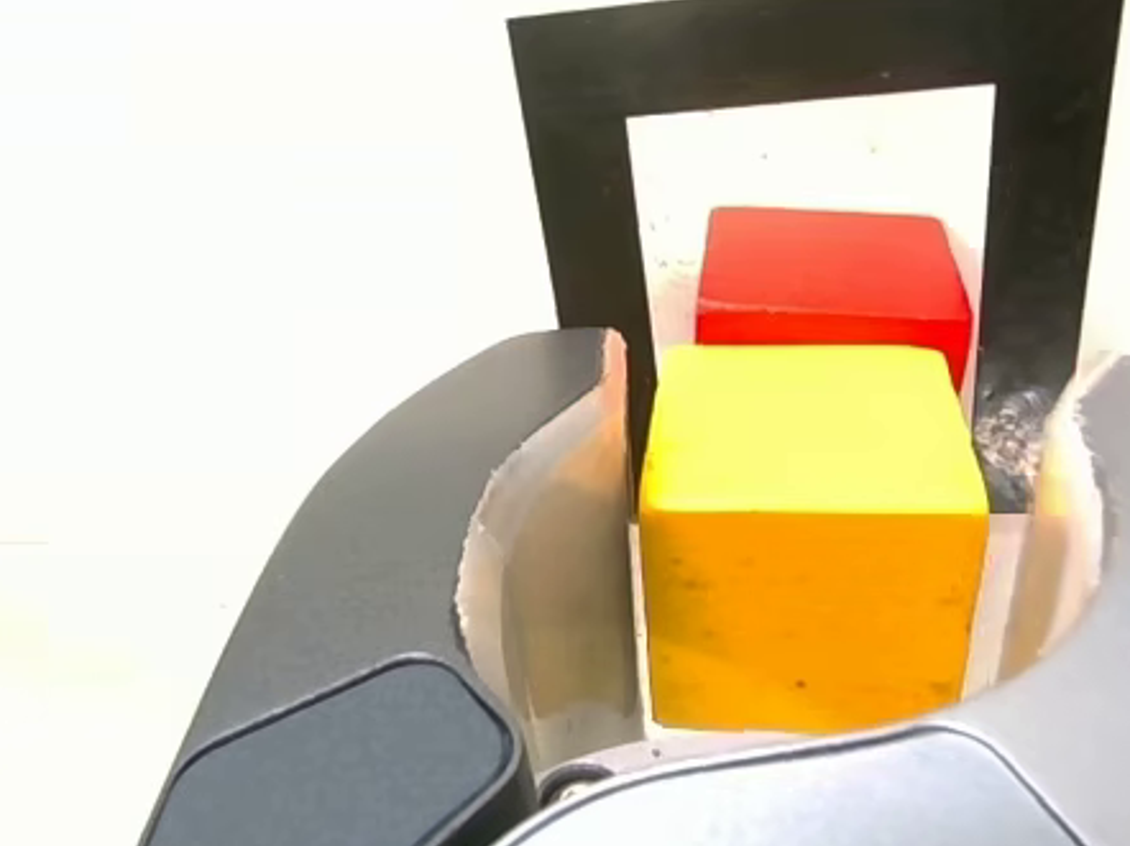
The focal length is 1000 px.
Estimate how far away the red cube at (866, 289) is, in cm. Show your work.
Real size ≈ 4.1 cm
Edges: (704, 260), (971, 308)
Apparent size = √((971 - 704)² + (308 - 260)²) = 271 px
Distance = focal length · real size / apparent size = 1000 · 4.1 / 271 = 15.1 cm
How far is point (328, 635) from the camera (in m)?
0.08
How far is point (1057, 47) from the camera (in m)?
0.16
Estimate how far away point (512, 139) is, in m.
0.18
